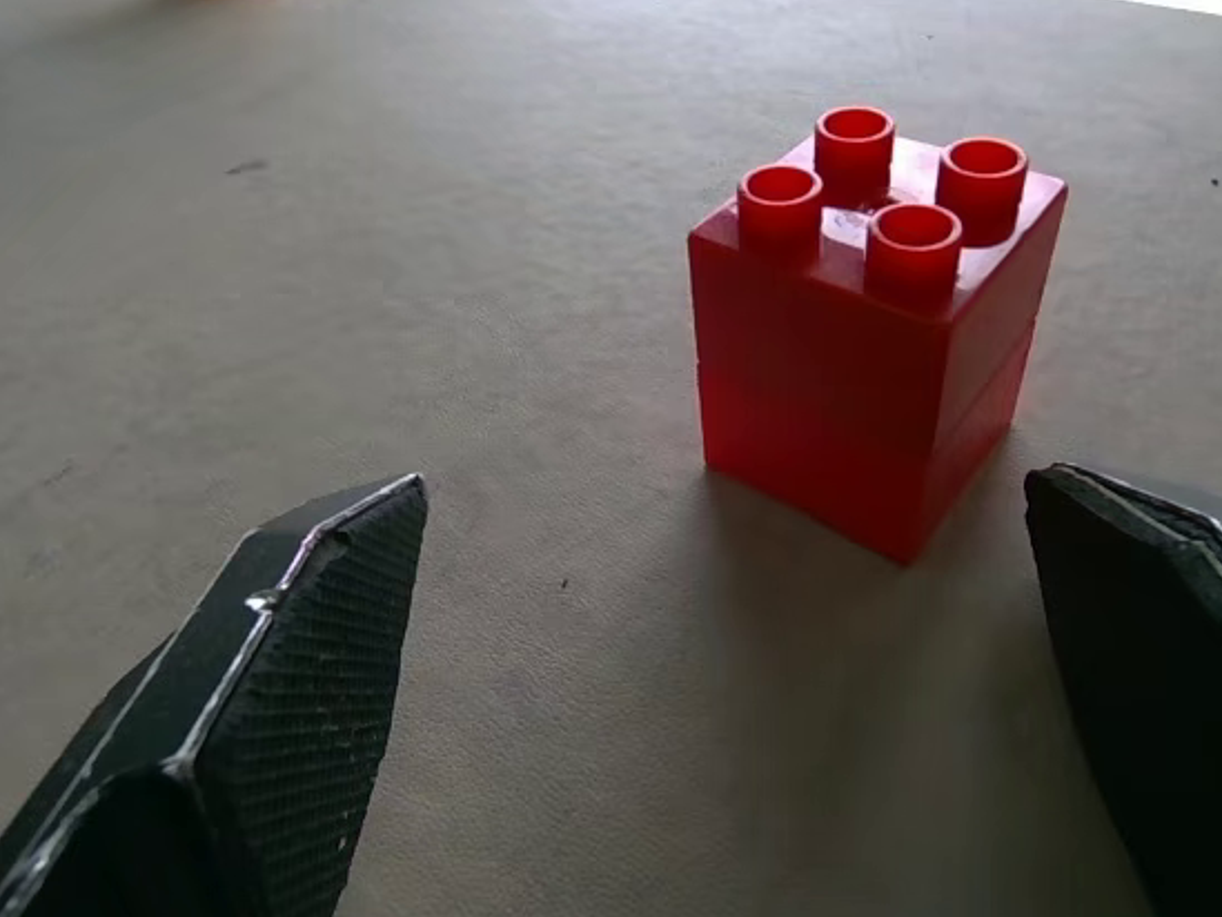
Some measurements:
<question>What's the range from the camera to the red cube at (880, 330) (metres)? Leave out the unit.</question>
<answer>0.089</answer>
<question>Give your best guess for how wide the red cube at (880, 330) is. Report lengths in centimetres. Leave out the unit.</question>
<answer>4.1</answer>
